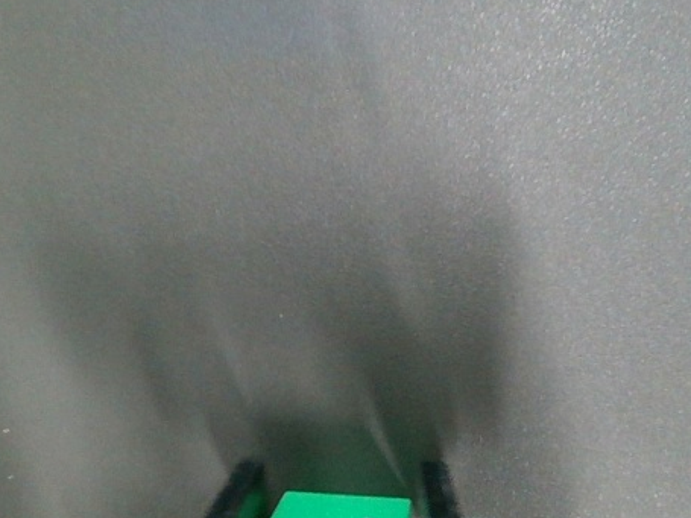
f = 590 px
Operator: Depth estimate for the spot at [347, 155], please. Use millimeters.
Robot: 145 mm.
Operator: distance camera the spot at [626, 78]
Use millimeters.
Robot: 134 mm.
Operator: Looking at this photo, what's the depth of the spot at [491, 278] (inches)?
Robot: 5.6 in.
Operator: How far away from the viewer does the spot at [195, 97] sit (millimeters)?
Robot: 150 mm.
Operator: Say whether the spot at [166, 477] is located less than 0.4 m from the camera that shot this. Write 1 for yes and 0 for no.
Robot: 1
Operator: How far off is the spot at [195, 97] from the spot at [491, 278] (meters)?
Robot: 0.085 m.
